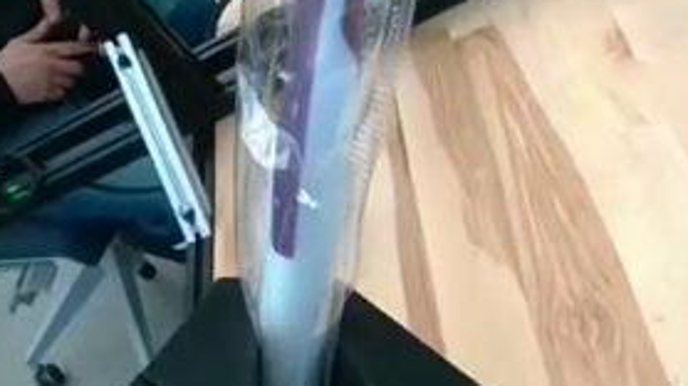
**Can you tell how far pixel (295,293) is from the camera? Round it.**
9 cm.

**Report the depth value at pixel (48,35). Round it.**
I'd say 113 cm.

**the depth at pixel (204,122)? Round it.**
It's about 60 cm away.

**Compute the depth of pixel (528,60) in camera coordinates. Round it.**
Its depth is about 50 cm.

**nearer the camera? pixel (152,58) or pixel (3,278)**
Pixel (152,58) is nearer the lens.

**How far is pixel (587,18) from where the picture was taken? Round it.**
The camera is 49 cm from pixel (587,18).

